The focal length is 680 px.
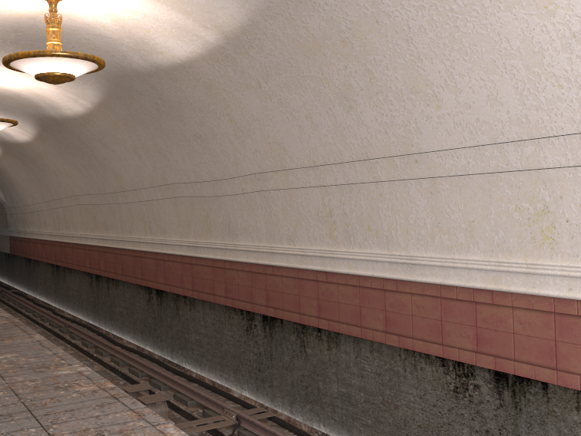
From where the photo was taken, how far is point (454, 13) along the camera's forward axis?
505cm

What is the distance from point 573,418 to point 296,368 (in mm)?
3941

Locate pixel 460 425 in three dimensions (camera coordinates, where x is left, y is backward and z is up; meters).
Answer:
(-1.55, -6.35, -1.89)

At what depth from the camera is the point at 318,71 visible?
665 centimetres

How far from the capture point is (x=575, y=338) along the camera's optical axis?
520 cm

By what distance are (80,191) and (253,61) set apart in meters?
9.87

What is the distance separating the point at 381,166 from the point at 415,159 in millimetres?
502

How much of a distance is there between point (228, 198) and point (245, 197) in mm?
504

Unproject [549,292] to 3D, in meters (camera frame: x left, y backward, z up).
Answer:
(-1.98, -5.34, -0.57)

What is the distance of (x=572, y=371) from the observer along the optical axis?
5234 mm

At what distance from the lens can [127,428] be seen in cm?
542

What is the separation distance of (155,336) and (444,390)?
297 inches

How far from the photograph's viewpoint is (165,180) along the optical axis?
11.4m

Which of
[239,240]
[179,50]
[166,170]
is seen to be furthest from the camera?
[166,170]

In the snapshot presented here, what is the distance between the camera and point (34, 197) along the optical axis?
800 inches

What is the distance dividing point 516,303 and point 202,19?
13.4 ft

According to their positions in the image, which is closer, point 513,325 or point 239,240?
point 513,325

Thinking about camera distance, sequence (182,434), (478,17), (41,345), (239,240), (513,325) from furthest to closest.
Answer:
(239,240)
(41,345)
(513,325)
(182,434)
(478,17)

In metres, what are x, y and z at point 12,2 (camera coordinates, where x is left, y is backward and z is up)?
(2.94, -7.01, 2.28)

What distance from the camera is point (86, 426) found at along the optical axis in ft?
18.1

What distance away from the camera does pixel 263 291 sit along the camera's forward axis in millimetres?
9121

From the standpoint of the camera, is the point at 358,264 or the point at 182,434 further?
the point at 358,264

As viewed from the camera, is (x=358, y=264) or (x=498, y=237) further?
(x=358, y=264)
